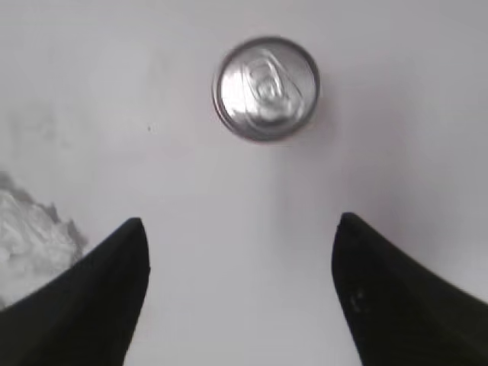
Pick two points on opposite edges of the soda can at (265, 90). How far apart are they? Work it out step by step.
Physical size ≈ 5.5 cm
Opposite edges: (242, 137), (291, 41)
Apparent size = √((291 - 242)² + (137 - 41)²) = 108 px
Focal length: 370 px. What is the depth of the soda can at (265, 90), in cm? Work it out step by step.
Distance = focal length × physical size / apparent size = 370 × 5.5 / 108 = 18.8 cm
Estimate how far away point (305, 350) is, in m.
0.356
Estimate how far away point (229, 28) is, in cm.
30.9
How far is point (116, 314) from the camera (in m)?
0.095
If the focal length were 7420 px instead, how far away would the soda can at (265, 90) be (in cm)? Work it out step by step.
Distance = focal length × physical size / apparent size = 7420 × 5.5 / 108 = 377.9 cm
